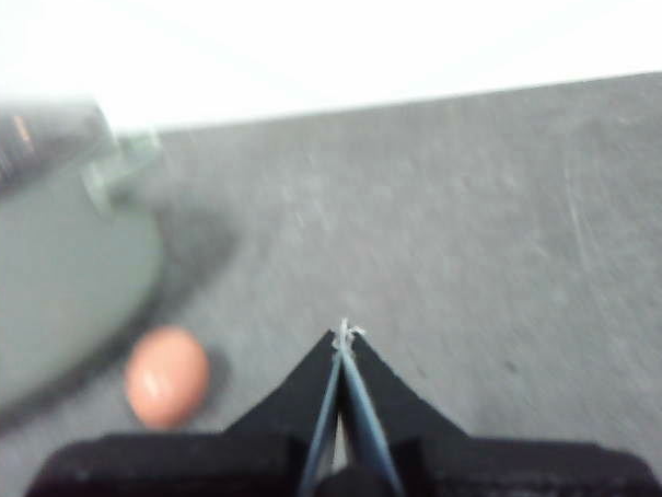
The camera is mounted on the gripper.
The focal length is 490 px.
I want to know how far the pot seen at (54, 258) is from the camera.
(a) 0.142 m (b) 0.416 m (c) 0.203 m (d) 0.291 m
(d)
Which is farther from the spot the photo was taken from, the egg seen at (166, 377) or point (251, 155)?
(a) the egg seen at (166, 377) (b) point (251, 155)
(b)
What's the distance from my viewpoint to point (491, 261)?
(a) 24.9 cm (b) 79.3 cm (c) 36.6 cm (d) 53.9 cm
(c)
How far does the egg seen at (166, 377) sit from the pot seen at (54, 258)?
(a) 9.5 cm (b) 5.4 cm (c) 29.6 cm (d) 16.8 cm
(a)
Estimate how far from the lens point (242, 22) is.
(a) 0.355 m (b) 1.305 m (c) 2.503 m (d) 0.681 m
(d)
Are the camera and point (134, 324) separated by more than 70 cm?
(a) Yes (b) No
(b)
